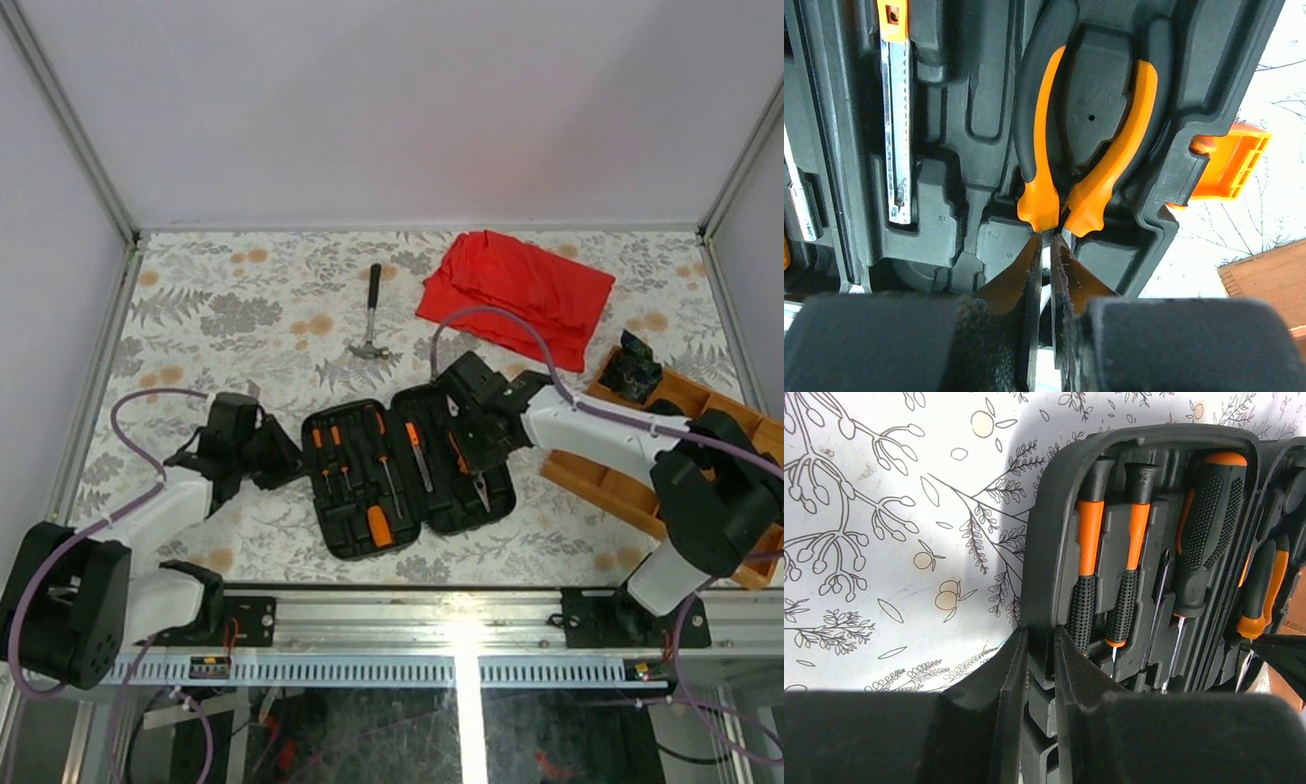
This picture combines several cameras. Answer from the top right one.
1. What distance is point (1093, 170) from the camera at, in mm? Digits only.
145
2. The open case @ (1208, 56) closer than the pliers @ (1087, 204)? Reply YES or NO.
YES
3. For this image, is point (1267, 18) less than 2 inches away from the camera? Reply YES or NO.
NO
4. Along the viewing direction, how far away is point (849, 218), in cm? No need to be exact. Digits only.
15
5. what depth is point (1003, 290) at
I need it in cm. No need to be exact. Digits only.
8
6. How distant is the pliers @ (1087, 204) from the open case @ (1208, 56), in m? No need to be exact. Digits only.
0.07
